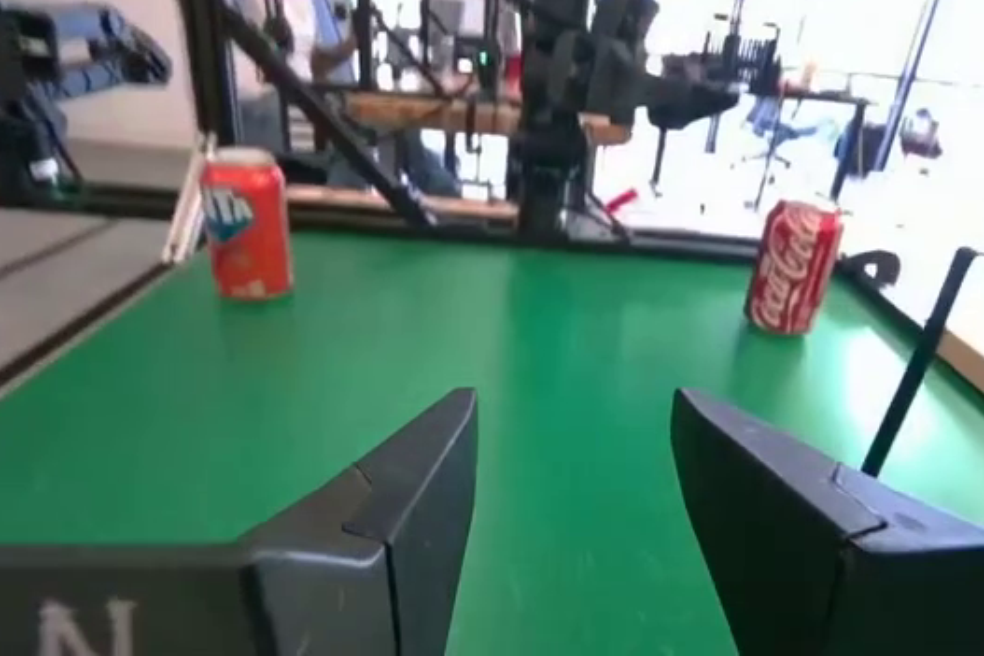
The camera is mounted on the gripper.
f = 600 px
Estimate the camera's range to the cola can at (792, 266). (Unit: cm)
about 52.9 cm
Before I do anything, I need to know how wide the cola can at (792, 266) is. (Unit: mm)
about 63 mm
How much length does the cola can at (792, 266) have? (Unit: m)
about 0.119 m
